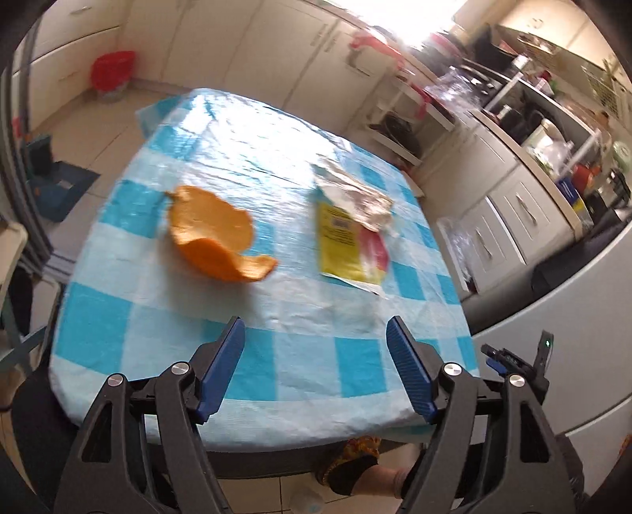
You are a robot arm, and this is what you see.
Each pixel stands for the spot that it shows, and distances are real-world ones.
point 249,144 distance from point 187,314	25 centimetres
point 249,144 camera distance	30 centimetres
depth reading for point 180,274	17 centimetres
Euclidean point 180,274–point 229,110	30 centimetres
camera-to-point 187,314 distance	15 centimetres
